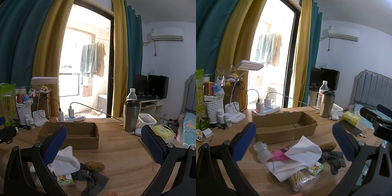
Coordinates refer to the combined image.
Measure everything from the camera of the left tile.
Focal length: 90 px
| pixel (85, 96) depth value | 82.6 inches |
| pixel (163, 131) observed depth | 13.6 inches |
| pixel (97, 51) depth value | 67.1 inches |
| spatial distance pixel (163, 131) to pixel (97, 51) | 69.8 inches |
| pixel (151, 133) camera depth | 3.1 inches |
